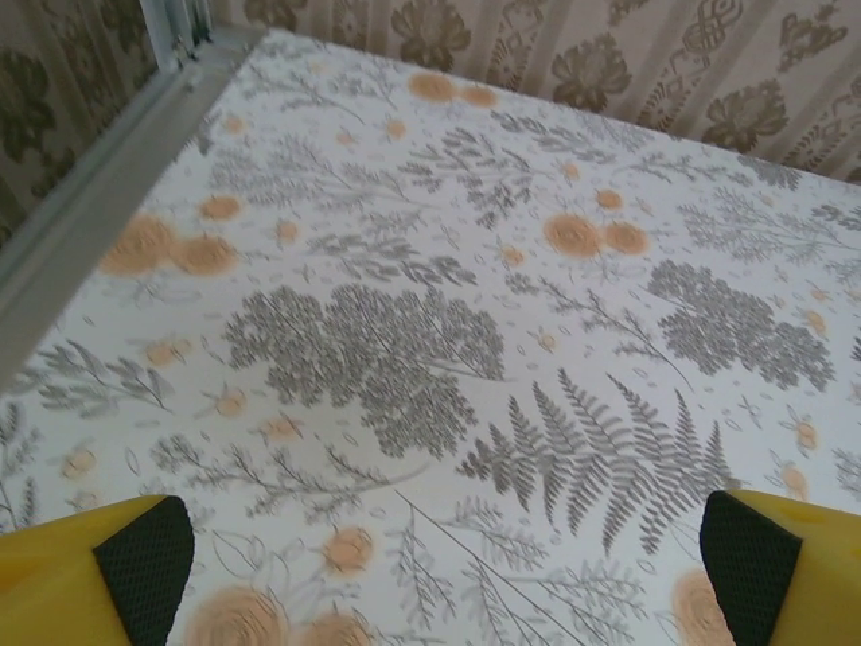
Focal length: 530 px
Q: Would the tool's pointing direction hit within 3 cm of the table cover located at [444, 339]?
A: Nope.
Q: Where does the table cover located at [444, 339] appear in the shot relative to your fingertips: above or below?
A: Above.
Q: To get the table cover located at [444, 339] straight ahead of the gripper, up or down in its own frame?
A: Down.
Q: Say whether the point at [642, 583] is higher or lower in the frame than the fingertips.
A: Lower.
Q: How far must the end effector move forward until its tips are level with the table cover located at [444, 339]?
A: 20.2 cm.
